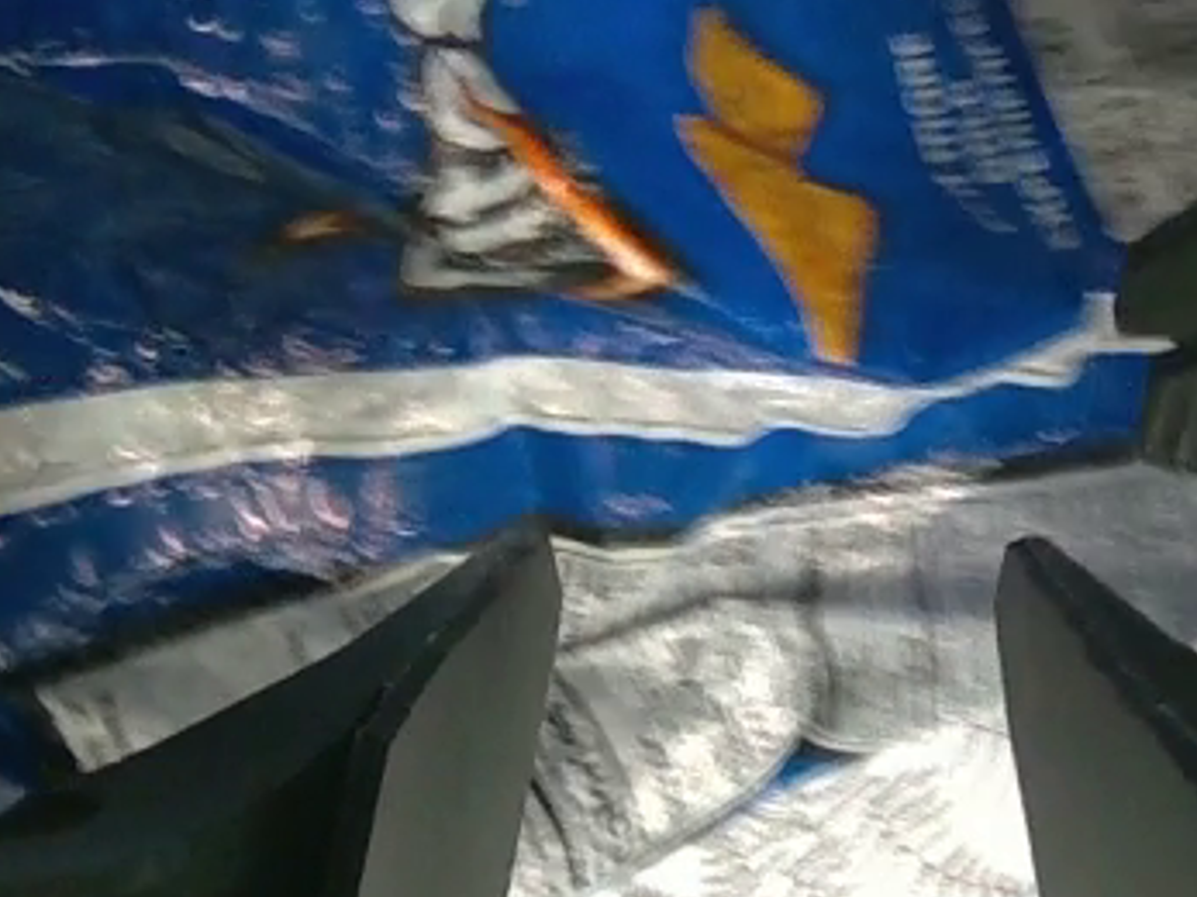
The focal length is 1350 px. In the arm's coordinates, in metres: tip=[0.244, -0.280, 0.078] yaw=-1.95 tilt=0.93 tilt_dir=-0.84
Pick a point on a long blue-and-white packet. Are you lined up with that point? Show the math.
Long blue-and-white packet: pixel (729, 205)
Spot straight below the gripper: (603, 504)
Offset right in the picture ≈ 0.013 m
Offset up in the picture ≈ 0.042 m
Picture right, in the arm's axes = (cos(yaw), sin(yaw)) = (cos(-1.95), sin(-1.95)) = (-0.370, -0.929)
Picture up, in the arm's axes = (-sin(yaw), cos(yaw)) = (0.929, -0.370)
Move = offset right × picture right + offset up × picture up = 0.013 × (-0.370, -0.929) + 0.042 × (0.929, -0.370) = (0.034, -0.028) m
Goal = tip + move = (0.244, -0.280) + (0.034, -0.028) = (0.278, -0.308) m
Distance to move = √(0.034² + (-0.028)²) = 0.044 m
Lined up (within 0.02 m)? 0.044 ≥ 0.02, so no
